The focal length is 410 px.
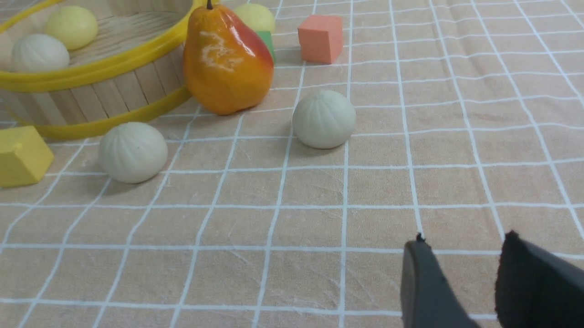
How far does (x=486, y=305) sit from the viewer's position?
0.721 ft

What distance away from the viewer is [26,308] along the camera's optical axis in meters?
0.25

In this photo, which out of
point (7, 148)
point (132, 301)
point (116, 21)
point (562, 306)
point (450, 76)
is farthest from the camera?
point (116, 21)

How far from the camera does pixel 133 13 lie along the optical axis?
0.54 meters

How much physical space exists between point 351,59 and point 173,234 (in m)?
0.26

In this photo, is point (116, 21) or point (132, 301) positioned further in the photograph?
point (116, 21)

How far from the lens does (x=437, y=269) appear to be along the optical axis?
95mm

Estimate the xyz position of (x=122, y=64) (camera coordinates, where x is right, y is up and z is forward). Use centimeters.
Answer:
(-15.1, 9.1, 35.3)

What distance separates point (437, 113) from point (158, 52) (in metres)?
0.25

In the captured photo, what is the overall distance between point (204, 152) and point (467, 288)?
0.740 feet

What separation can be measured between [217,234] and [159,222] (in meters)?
0.05

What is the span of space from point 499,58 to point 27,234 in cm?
43.2

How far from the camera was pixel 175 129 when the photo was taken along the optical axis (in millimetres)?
381

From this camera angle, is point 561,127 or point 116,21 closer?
point 561,127

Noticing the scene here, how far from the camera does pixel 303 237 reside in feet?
0.89

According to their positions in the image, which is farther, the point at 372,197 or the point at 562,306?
the point at 372,197

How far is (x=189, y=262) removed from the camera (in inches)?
10.51

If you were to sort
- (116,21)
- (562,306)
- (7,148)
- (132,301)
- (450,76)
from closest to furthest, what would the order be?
1. (562,306)
2. (132,301)
3. (7,148)
4. (450,76)
5. (116,21)

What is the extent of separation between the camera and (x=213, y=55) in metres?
0.34

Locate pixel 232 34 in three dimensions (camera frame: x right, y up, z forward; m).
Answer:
(-0.057, 0.115, 0.347)

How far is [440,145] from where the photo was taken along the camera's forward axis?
1.050 feet

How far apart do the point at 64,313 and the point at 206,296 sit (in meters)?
0.09

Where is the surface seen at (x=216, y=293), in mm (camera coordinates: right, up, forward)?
(-50, -73, 248)
